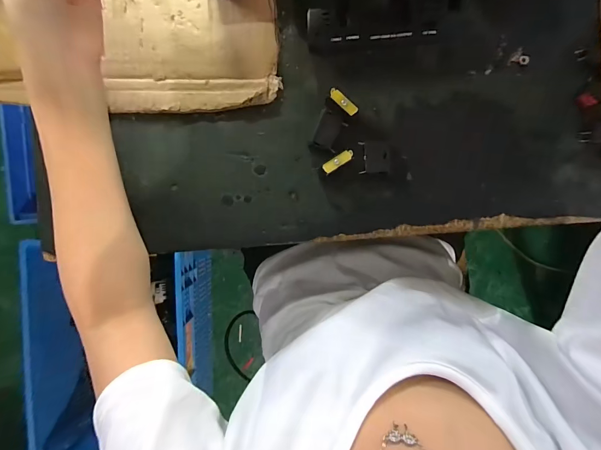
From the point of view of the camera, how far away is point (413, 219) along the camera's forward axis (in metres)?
0.315

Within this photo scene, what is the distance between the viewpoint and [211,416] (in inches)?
10.33

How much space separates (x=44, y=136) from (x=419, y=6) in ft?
1.103

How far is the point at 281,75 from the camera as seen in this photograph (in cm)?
31.7

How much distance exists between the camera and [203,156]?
0.319 meters

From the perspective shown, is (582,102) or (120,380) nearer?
(120,380)

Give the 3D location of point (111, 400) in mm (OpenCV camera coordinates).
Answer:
(-145, 134, 245)

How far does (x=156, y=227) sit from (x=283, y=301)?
0.687ft

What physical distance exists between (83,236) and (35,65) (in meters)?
0.127

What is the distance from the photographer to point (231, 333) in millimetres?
1014

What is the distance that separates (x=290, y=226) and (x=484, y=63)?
9.54 inches

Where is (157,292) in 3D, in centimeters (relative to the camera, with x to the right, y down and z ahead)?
(-39.0, 18.5, 87.4)

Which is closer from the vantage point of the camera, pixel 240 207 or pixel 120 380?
pixel 120 380

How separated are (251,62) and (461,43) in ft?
0.656

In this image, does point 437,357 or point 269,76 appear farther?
point 269,76

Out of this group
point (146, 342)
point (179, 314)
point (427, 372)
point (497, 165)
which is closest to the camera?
point (427, 372)

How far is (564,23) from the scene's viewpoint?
0.296m

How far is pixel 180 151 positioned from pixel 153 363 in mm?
195

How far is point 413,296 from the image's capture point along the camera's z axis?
0.322 meters

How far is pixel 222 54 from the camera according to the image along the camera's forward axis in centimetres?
31.5

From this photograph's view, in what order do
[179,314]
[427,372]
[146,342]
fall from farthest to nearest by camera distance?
[179,314] > [146,342] > [427,372]

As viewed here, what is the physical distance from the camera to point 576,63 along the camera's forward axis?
0.296 meters

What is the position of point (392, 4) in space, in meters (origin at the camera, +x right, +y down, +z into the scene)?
(0.086, -0.205, 0.297)
